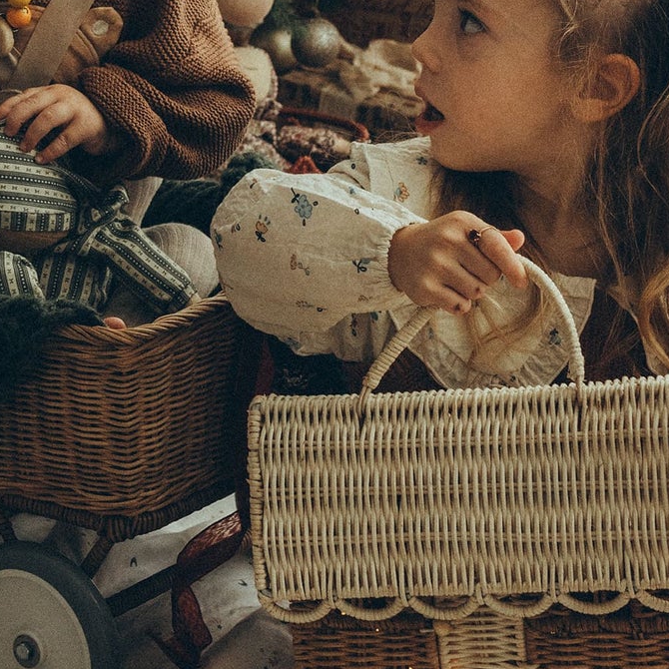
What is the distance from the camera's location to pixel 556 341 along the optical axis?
1224 millimetres

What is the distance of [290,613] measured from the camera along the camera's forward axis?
1052 millimetres

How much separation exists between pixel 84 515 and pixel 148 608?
0.26 m

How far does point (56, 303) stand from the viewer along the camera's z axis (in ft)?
4.00

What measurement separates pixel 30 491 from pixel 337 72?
58.6 inches

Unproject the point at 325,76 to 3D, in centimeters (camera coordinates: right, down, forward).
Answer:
(-2, -42, 264)

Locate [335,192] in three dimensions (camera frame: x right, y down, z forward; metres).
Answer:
(0.00, -0.10, 1.13)

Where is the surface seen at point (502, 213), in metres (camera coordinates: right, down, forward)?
(0.14, -0.10, 1.29)

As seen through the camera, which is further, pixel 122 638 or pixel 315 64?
pixel 315 64

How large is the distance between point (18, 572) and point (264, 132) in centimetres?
97

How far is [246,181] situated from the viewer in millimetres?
1173

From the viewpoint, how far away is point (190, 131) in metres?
1.47

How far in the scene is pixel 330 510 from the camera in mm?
1027

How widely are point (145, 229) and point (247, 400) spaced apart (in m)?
0.28

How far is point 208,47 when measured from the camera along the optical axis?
1499mm

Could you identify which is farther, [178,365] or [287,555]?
[178,365]

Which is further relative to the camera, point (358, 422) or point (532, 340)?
point (532, 340)

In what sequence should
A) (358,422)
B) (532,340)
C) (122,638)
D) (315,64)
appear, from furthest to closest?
(315,64)
(122,638)
(532,340)
(358,422)

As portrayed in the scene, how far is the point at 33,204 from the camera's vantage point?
1357mm

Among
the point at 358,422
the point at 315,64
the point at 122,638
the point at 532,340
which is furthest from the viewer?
the point at 315,64

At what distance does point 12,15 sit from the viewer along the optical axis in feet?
4.71

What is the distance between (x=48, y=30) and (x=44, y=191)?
16cm

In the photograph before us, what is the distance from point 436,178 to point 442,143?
0.08 meters
